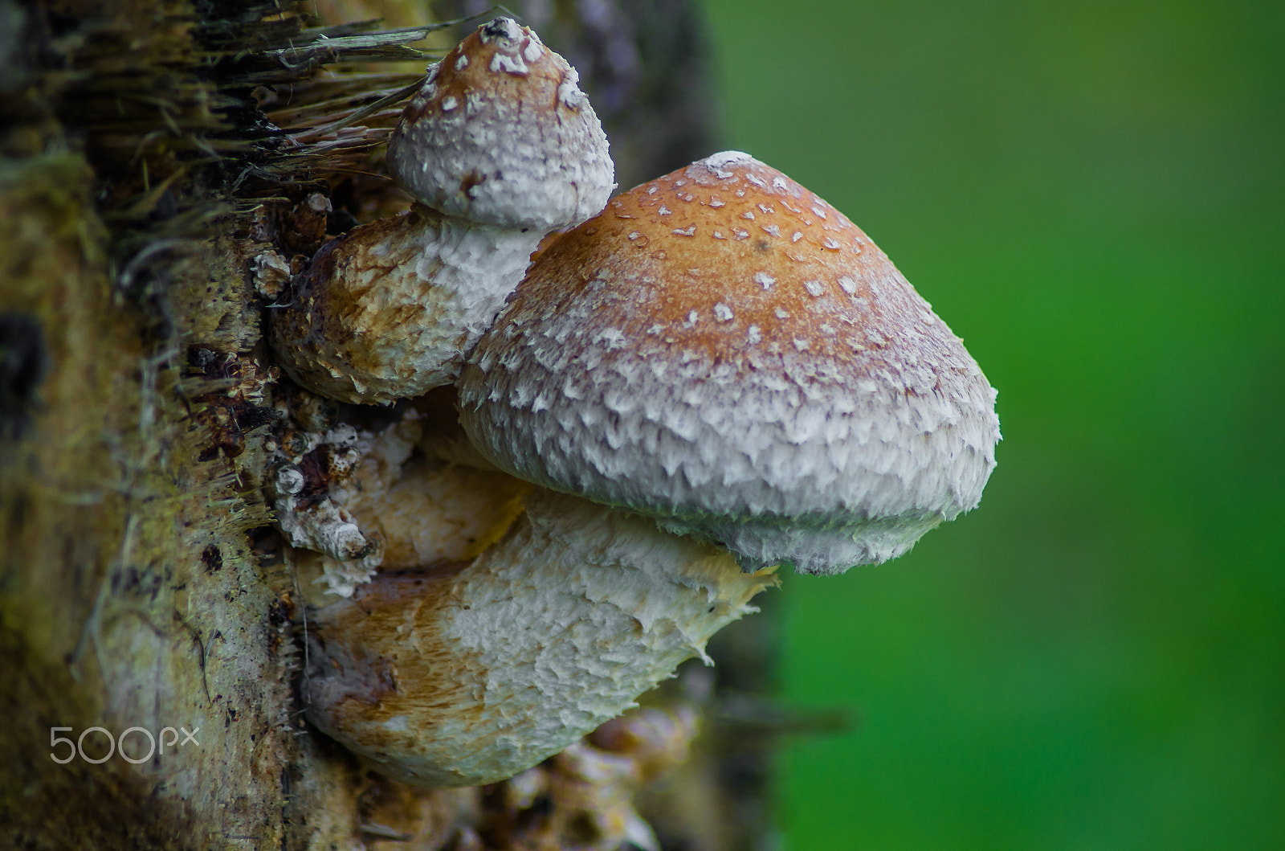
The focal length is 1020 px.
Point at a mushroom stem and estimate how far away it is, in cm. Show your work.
Location: (517, 642)
Edges: (308, 715), (771, 572)
Span in the image = √((771 - 308)² + (715 - 572)²) = 485 px
True span ≈ 7.2 cm
Depth = focal length × true span / span in the image = 1020 × 7.2 / 485 = 15.1 cm
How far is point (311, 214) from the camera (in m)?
0.143
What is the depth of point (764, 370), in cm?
11.9
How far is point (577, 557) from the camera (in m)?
0.144
